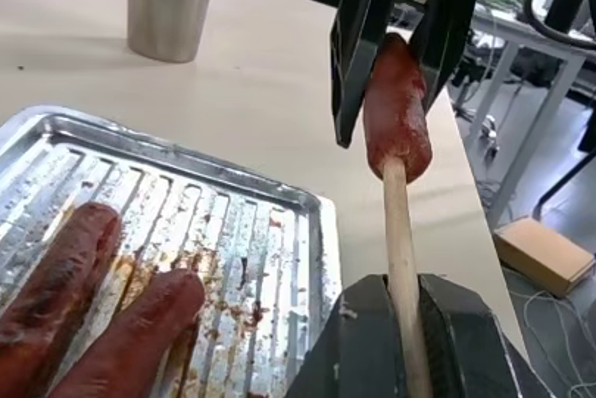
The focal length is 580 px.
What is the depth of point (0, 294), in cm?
17.7
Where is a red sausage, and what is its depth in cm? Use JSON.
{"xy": [393, 109], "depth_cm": 14.8}
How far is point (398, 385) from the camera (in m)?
0.066
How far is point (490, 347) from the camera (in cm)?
7.1
